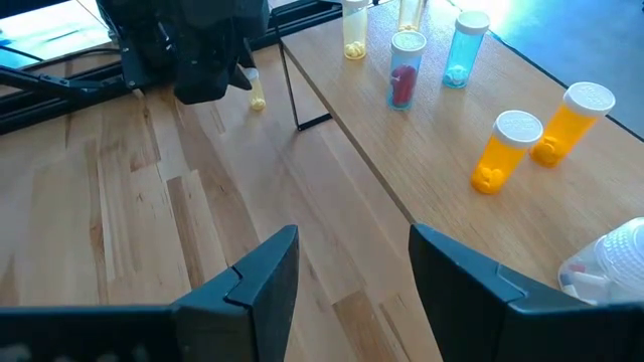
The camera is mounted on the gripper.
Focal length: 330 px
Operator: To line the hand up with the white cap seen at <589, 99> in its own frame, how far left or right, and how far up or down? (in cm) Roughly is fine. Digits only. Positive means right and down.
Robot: (15, -3)
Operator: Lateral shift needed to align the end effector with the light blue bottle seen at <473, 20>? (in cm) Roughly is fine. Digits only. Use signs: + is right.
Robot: 10
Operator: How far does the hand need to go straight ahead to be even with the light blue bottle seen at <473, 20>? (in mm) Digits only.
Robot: 189
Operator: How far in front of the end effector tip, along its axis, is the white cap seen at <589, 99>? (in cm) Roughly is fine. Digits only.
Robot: 11
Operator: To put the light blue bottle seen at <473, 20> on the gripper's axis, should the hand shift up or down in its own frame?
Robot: up
